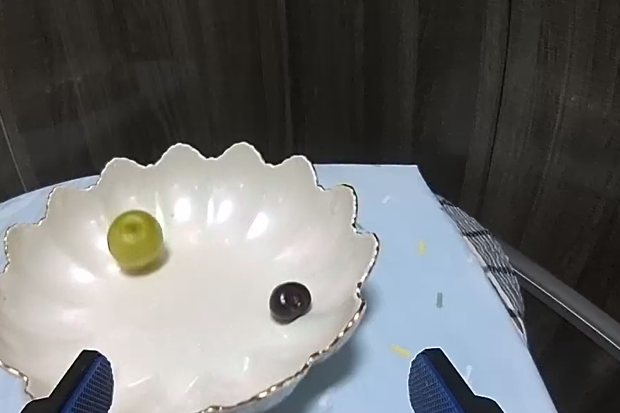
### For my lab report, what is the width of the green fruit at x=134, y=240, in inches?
Just about 1.8 in.

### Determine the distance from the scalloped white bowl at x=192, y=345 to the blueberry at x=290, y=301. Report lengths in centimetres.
It's about 7.6 cm.

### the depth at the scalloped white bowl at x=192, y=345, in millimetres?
Close to 298 mm.

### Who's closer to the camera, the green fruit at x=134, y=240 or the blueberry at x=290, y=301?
The blueberry is the nearer one.

